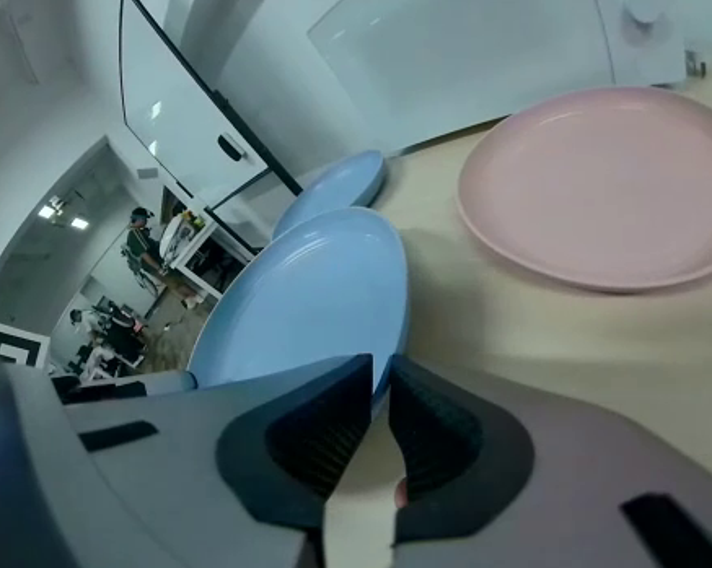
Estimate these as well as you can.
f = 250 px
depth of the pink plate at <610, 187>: 13.0 centimetres.
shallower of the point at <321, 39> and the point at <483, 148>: The point at <483, 148>.
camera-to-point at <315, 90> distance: 75.4 centimetres.
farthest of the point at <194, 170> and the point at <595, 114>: The point at <194, 170>.
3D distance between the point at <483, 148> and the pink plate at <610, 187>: 13.2 centimetres.
